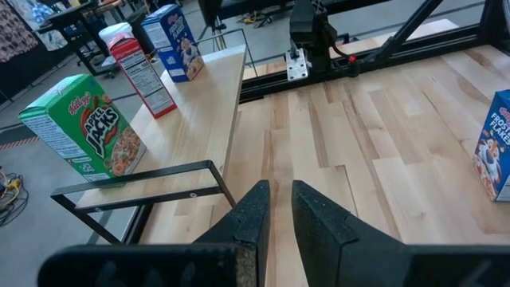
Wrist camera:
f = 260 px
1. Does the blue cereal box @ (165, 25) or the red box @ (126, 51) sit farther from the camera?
The blue cereal box sits farther back.
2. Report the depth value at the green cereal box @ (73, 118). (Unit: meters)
0.267 m.
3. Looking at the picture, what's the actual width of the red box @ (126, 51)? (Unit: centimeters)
Around 3.9 cm, I'd say.
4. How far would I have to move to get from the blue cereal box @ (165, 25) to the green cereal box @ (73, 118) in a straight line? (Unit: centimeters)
24.2 cm
